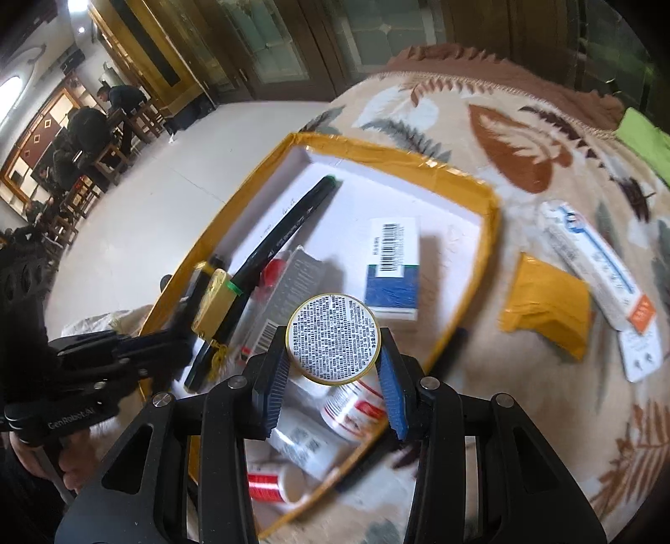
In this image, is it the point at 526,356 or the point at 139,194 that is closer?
the point at 526,356

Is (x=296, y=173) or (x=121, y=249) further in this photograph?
(x=121, y=249)

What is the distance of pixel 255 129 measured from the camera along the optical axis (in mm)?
1325

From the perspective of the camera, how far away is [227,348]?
8.06 inches

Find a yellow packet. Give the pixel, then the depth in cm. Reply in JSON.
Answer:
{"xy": [549, 310], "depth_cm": 12.1}

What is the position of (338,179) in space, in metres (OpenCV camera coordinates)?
(0.006, -0.098, 0.256)

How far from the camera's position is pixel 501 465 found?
0.043 meters

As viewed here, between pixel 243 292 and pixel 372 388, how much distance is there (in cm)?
13.0

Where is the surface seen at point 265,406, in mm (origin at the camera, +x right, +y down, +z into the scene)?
(-22, 43, 74)

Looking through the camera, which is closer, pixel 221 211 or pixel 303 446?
pixel 303 446

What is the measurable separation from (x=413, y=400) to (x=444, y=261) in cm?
14.0

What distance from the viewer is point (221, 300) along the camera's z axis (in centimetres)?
20.5

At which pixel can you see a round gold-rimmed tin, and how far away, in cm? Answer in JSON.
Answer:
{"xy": [334, 338], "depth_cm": 10.9}

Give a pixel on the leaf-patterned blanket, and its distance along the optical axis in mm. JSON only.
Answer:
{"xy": [524, 138], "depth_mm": 180}

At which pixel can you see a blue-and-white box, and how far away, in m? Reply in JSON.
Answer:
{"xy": [392, 272], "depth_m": 0.163}

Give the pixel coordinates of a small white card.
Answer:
(639, 352)

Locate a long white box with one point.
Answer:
[595, 268]

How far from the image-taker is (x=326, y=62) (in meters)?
0.953

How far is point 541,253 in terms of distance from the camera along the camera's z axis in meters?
0.160

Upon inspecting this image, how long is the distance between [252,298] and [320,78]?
4.476 feet

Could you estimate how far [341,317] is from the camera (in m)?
0.113

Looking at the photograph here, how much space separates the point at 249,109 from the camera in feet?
5.082

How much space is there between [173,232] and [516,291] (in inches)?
55.74
